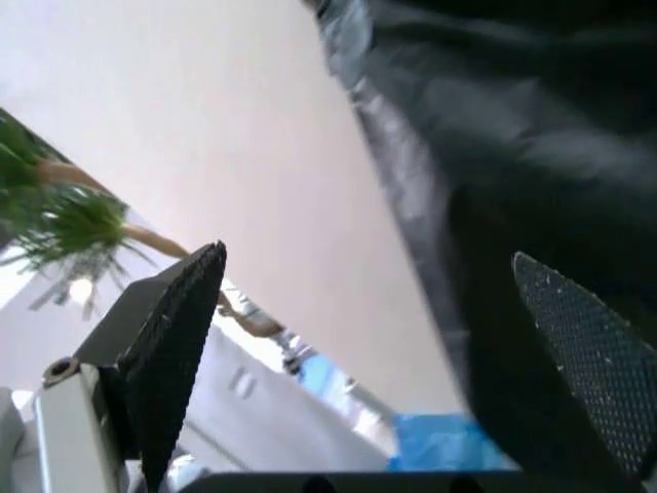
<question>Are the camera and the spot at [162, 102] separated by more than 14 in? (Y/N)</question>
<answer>Y</answer>
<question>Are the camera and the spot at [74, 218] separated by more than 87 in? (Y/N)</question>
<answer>N</answer>
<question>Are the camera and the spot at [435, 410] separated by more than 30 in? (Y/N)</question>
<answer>N</answer>
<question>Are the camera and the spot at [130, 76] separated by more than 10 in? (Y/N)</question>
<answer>Y</answer>
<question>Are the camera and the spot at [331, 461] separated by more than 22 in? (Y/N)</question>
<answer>Y</answer>
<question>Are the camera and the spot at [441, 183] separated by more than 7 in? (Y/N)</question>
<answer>Y</answer>
